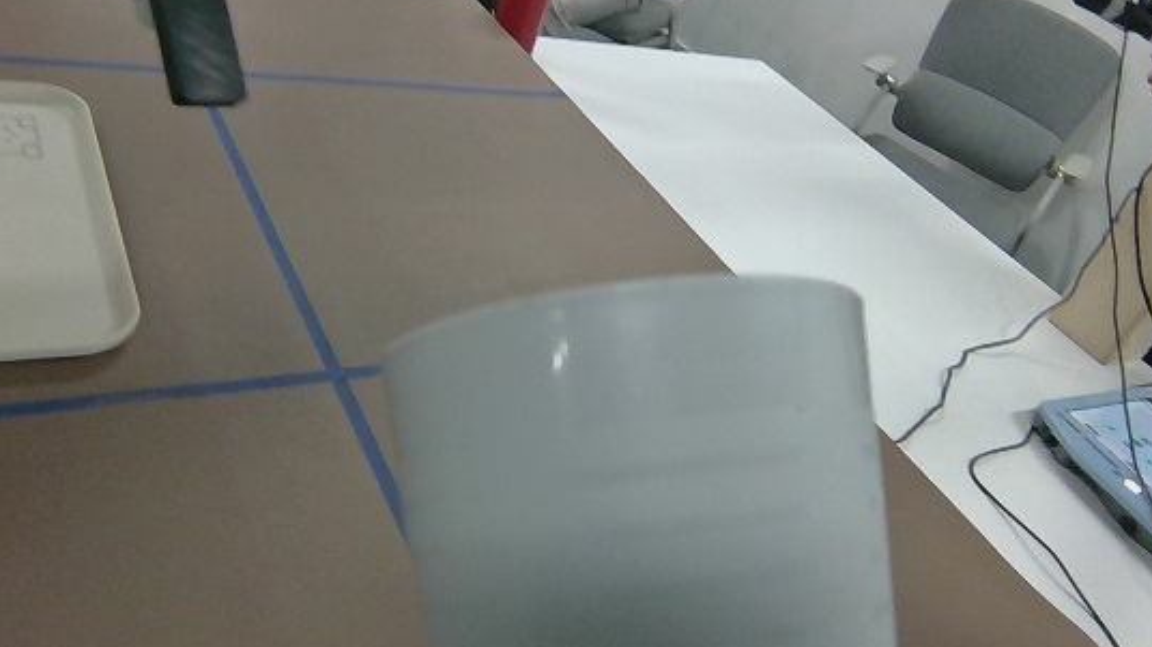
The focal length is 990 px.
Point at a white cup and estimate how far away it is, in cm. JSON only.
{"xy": [648, 529], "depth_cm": 11.3}
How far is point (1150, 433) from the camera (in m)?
1.07
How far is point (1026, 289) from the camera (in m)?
1.35
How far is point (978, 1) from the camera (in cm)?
254.7
